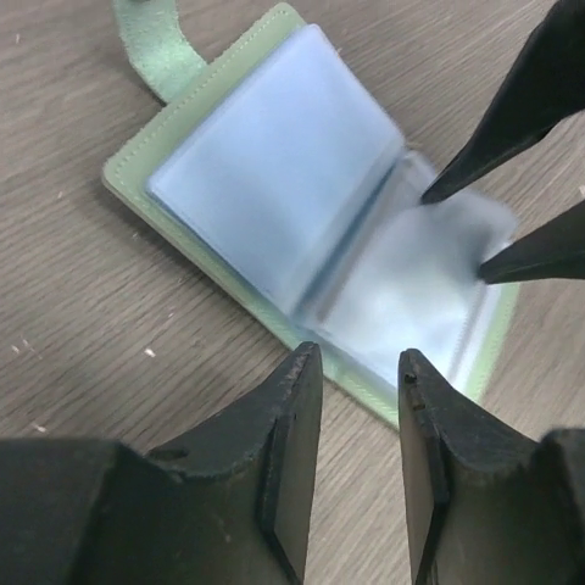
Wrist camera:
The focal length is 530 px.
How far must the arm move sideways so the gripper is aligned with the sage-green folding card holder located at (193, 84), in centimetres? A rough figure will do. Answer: left: 6
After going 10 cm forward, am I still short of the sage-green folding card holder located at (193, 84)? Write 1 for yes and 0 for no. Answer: 0
